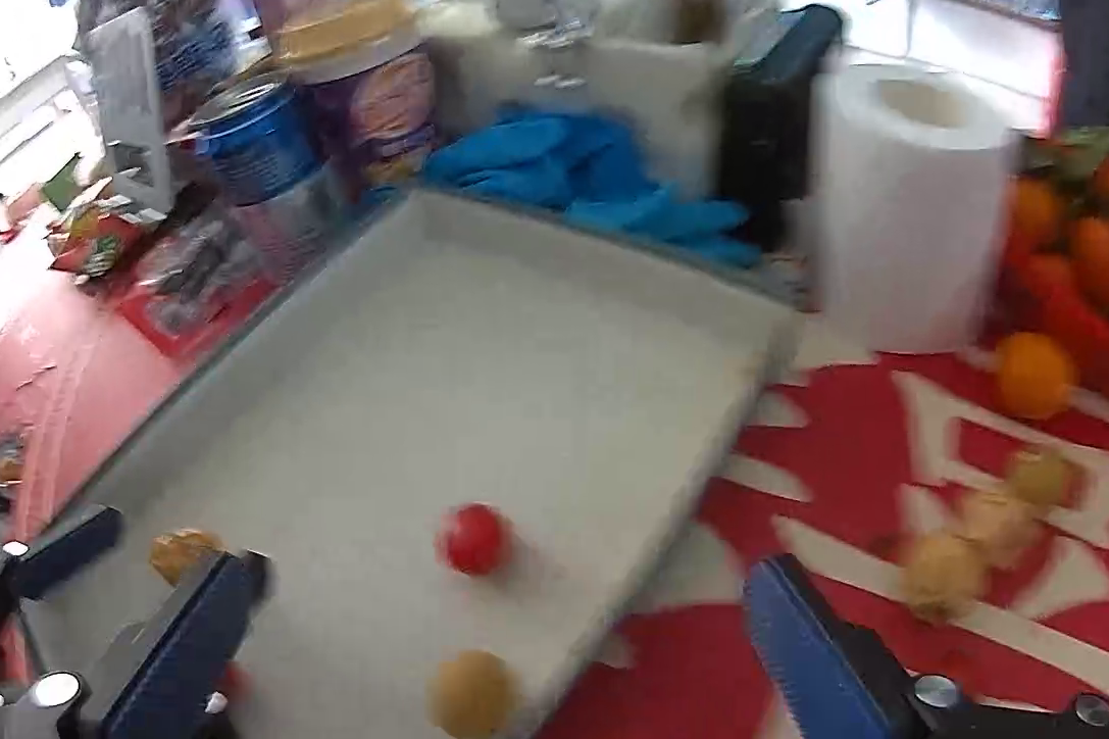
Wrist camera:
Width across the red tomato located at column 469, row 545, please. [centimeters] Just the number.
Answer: 2.3
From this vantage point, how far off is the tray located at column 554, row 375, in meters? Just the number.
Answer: 0.258
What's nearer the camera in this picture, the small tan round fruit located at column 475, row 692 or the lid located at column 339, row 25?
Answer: small tan round fruit
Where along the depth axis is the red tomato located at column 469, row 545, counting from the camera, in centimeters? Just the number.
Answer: 19.5
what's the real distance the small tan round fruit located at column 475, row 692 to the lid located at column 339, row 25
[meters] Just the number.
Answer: 0.289
